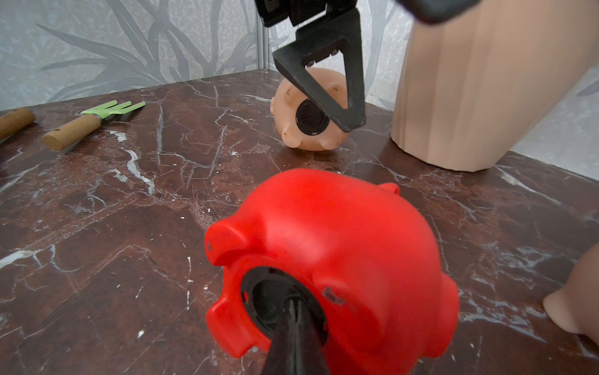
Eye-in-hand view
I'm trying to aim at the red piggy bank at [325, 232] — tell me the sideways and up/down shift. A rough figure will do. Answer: You'd go 1 cm to the right and 4 cm up.
